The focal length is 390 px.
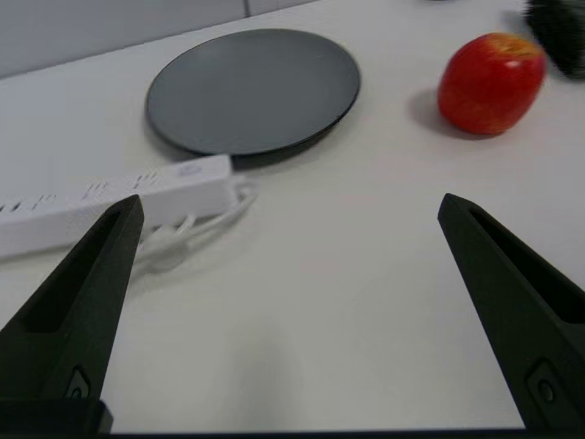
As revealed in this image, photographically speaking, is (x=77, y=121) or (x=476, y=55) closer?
(x=476, y=55)

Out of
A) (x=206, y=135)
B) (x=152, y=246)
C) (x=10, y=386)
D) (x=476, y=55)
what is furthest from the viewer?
(x=206, y=135)

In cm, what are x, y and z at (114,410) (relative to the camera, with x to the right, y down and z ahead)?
(-11.0, 11.8, 23.3)

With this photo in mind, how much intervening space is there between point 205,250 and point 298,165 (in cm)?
11.7

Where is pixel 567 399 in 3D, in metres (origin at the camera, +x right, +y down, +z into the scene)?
(0.049, 0.032, 0.073)

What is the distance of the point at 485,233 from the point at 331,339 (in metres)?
0.170

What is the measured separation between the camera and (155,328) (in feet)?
0.873

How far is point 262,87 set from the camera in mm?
429

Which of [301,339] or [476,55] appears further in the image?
[476,55]

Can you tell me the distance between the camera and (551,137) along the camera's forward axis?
35.4 centimetres

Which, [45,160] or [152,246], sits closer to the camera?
[152,246]

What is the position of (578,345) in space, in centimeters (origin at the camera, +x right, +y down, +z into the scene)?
(5.0, 2.2, 7.2)

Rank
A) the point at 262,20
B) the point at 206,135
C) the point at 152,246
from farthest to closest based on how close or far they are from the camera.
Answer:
the point at 262,20, the point at 206,135, the point at 152,246

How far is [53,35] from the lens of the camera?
0.497 m

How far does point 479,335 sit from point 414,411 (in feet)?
0.209

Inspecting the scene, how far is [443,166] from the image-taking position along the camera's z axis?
1.127ft

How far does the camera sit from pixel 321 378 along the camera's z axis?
0.238 m

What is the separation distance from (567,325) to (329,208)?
9.85 inches

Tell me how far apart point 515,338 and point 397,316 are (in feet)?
0.581

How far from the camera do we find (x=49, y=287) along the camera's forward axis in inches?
3.12

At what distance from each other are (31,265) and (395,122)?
349 mm

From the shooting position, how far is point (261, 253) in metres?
0.301

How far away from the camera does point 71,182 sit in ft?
1.207
